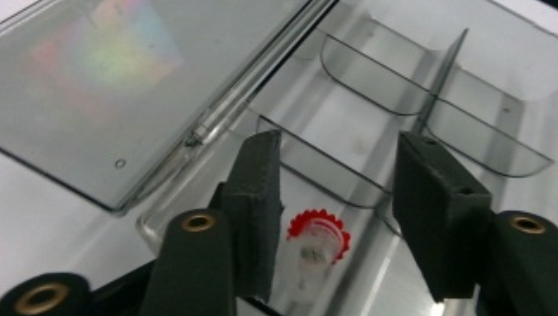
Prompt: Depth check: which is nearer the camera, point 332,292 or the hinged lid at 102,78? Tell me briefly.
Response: That's point 332,292.

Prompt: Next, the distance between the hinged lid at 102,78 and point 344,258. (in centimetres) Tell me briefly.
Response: Looks like 13.1 cm.

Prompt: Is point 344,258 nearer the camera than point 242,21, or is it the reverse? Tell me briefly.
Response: It looks like point 344,258 is nearer.

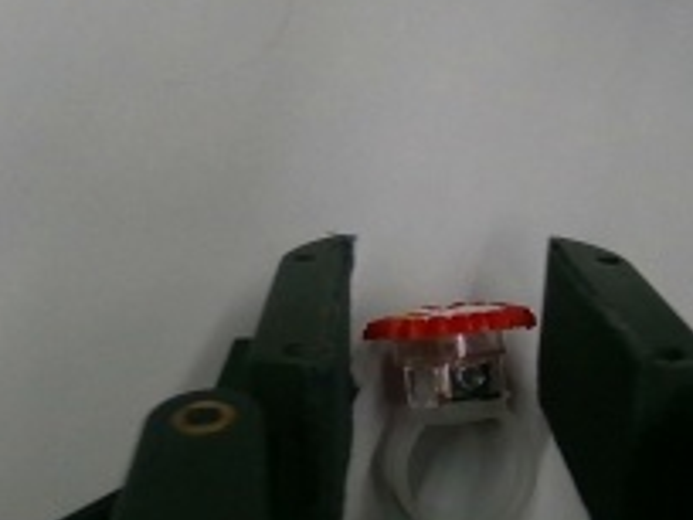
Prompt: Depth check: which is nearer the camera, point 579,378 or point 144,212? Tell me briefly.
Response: That's point 579,378.

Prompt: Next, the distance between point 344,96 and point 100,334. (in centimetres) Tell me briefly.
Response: Looks like 5.8 cm.

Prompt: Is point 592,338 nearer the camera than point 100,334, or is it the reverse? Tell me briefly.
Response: It looks like point 592,338 is nearer.

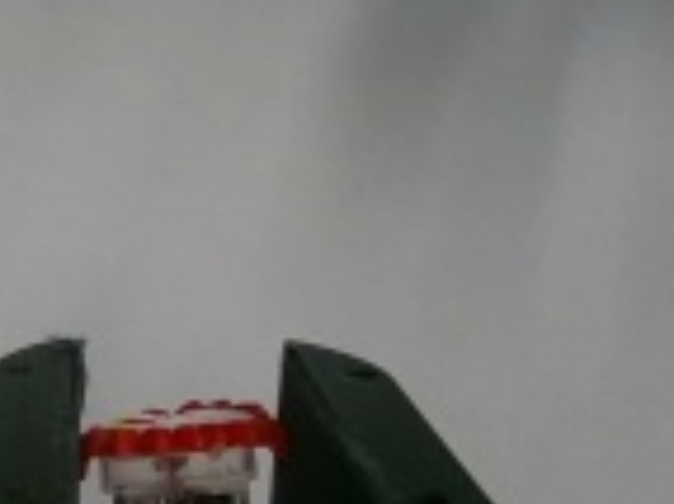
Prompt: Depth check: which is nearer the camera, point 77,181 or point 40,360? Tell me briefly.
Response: That's point 40,360.

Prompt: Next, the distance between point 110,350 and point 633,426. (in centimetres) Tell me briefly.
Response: Looks like 9.0 cm.

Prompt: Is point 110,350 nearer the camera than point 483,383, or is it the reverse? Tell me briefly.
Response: It looks like point 110,350 is nearer.

